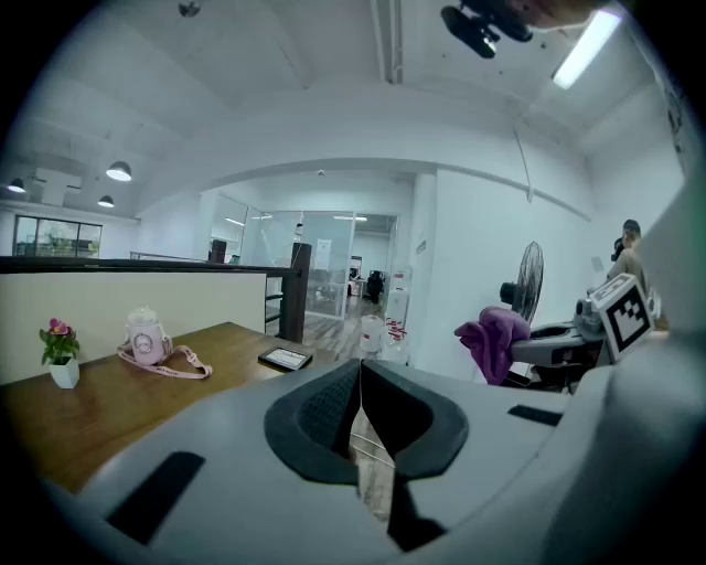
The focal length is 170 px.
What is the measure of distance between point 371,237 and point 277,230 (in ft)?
7.967

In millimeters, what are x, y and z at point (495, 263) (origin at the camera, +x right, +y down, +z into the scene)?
(1249, -138, 1218)

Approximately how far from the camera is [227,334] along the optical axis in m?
0.598

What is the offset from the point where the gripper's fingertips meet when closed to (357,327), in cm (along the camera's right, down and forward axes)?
(3.5, 92.7, 315.0)

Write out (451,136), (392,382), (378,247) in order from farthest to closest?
(378,247), (451,136), (392,382)

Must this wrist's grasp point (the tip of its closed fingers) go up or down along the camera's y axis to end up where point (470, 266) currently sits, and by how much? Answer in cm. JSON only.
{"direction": "up", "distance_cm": 16.0}

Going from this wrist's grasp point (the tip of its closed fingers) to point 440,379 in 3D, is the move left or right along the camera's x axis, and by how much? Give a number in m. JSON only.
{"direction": "right", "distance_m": 0.037}

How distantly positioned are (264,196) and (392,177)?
3.310 m

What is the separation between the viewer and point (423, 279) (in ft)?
5.604

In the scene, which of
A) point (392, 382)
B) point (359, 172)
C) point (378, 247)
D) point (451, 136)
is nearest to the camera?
point (392, 382)

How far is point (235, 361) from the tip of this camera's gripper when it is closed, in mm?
566

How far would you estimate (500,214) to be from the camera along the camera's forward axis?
1190mm

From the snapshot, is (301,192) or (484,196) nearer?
(484,196)

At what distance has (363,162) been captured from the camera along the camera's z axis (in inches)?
58.78

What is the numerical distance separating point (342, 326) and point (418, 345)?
196.7cm

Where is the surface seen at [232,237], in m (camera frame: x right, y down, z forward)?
(-2.966, -0.983, 3.381)

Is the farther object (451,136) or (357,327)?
(357,327)

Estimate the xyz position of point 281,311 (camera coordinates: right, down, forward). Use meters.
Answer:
(-0.666, 0.298, 1.404)

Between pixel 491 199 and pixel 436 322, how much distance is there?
4.185ft

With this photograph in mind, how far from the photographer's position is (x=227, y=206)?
10.145 ft

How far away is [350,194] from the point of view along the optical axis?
3.466 meters

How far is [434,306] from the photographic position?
4.501 ft

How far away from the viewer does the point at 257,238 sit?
155.80 inches

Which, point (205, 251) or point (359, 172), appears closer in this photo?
point (205, 251)

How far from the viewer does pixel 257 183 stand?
3600mm

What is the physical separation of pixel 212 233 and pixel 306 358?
155.89 inches

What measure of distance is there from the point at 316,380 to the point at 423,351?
1599 mm
